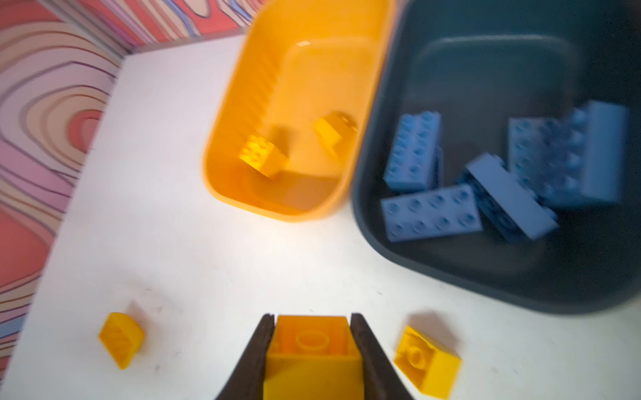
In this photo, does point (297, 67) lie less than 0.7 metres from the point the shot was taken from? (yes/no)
yes
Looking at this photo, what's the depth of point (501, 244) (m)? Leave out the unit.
0.187
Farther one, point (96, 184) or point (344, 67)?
point (96, 184)
